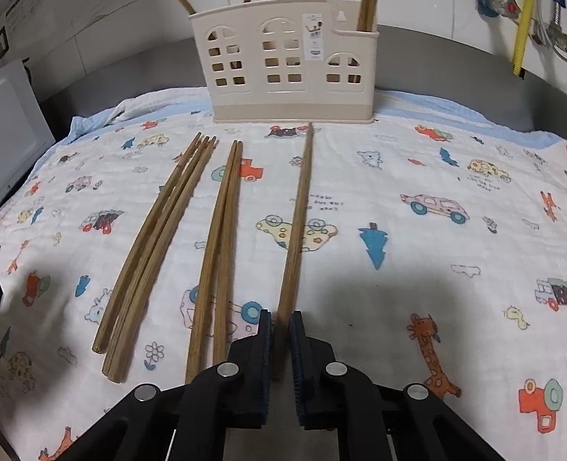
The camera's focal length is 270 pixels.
[request] Pixel (170,76) from pixel (392,349), distance?
[A] 218 millimetres
[B] 465 millimetres
[C] 102 millimetres
[reply] B
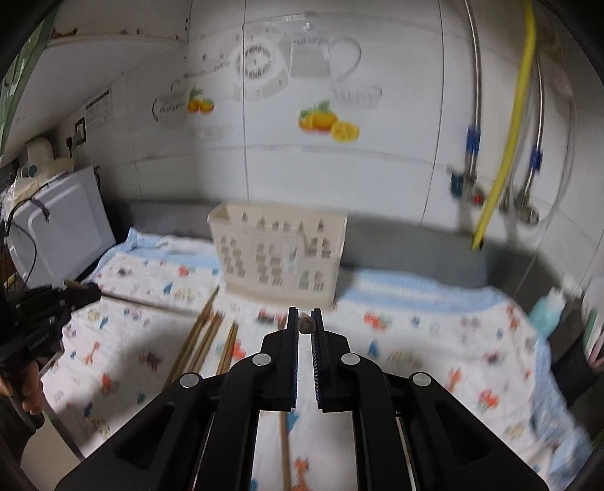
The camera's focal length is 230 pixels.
[request] Pixel (280,327) from pixel (132,382), distance?
[A] 249 millimetres
[B] 525 millimetres
[reply] A
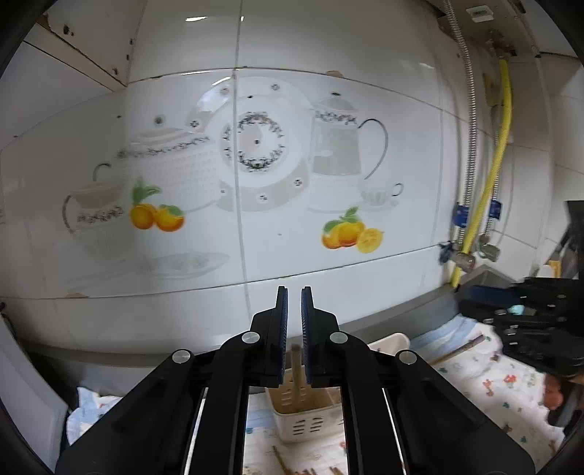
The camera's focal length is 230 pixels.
[request] Pixel (281,107) from pixel (479,163), distance?
[A] 51 millimetres
[B] 215 millimetres
[C] 444 millimetres
[D] 104 millimetres
[reply] C
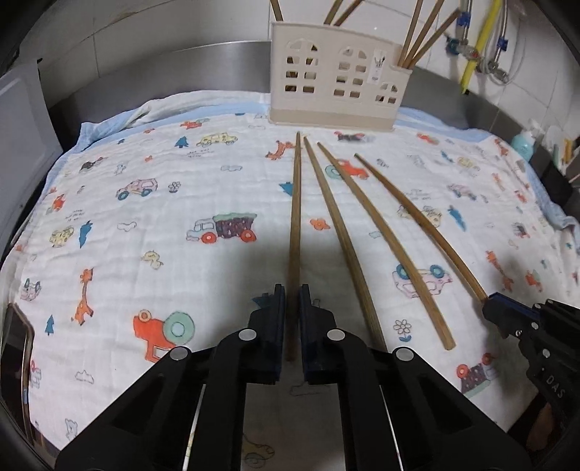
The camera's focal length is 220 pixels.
[request] Pixel (323,134) from pixel (178,256), distance?
[A] 221 millimetres
[B] 366 millimetres
[reply] A
